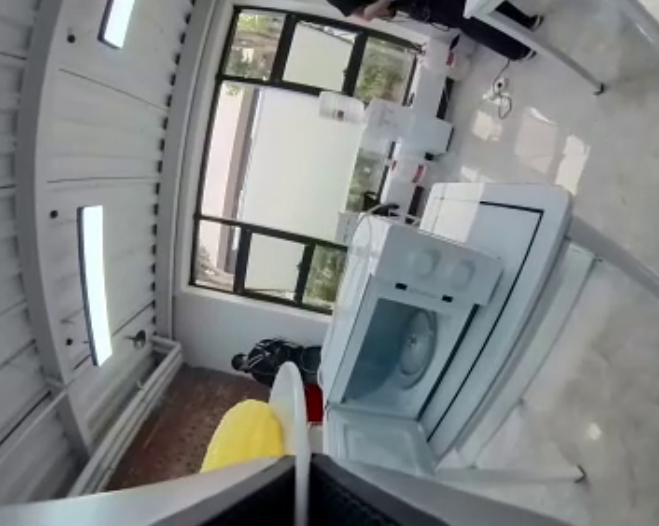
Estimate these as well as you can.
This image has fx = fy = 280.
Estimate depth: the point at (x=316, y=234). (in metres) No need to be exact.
3.6 m
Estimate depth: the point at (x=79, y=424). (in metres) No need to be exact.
1.6 m
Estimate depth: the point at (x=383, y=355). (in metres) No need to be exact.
0.8 m
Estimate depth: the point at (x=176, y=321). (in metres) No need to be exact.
3.5 m
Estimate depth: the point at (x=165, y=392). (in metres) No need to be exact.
3.0 m
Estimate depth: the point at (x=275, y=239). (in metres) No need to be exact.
3.6 m
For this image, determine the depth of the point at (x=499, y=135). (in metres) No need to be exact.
2.0 m
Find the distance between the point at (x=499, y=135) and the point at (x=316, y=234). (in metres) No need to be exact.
2.3 m
